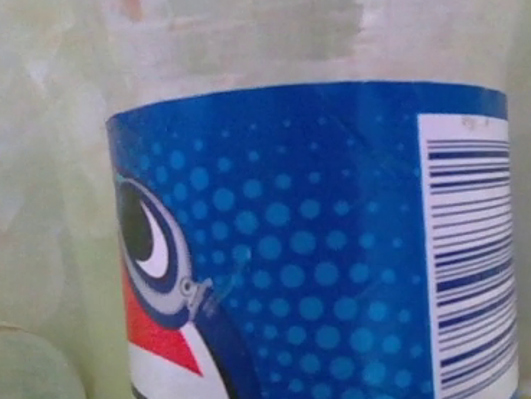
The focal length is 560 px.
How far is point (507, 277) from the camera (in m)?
0.071
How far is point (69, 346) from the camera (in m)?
0.141
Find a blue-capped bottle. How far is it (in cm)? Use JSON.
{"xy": [271, 163], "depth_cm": 5.9}
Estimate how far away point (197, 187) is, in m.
0.061
